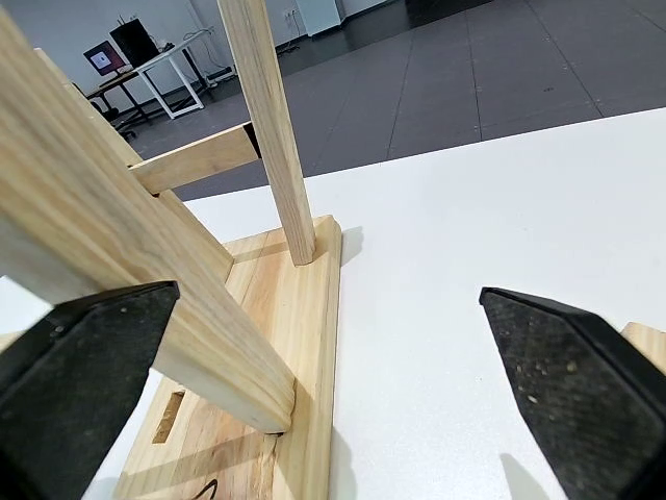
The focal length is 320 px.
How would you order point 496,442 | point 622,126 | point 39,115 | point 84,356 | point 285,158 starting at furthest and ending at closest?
point 622,126
point 285,158
point 496,442
point 39,115
point 84,356

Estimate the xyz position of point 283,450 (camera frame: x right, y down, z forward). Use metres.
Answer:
(-0.026, 0.100, 0.175)

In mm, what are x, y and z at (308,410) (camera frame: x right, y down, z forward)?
(-13, 83, 186)

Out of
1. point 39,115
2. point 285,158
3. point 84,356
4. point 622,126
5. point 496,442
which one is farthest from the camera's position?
point 622,126

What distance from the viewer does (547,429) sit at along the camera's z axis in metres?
0.070

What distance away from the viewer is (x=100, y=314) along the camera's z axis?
0.066 m

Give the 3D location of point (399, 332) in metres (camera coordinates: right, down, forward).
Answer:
(0.048, 0.045, 0.225)

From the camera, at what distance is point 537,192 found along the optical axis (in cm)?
26.8

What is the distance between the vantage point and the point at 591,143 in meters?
0.281

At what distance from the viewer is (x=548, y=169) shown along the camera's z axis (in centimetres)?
28.1

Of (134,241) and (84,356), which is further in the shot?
(134,241)

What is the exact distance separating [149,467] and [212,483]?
55mm

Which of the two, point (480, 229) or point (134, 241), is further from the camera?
point (480, 229)

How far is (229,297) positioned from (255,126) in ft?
0.409

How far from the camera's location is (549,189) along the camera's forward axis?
0.266m

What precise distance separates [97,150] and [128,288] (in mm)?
48

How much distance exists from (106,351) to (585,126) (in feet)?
1.310

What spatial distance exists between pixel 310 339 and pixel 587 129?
0.319 m

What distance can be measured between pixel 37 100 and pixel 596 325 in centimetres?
14.5

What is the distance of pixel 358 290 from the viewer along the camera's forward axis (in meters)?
0.268

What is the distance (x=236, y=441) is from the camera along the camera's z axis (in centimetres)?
18.8

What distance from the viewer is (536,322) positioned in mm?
73

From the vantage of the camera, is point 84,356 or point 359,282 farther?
point 359,282
